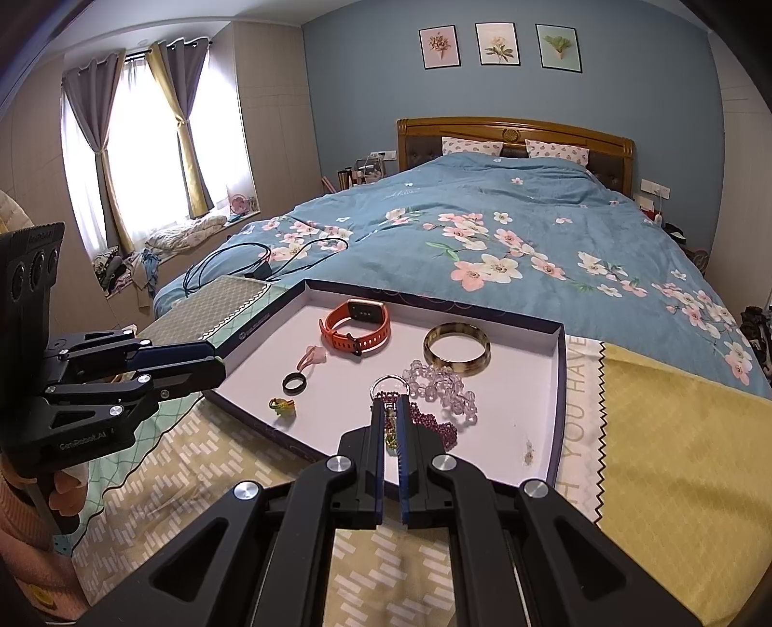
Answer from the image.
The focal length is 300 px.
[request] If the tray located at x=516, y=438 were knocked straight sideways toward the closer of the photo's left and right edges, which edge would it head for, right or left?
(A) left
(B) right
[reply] (B)
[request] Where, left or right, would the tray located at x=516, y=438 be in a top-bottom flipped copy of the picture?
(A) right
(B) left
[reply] (A)
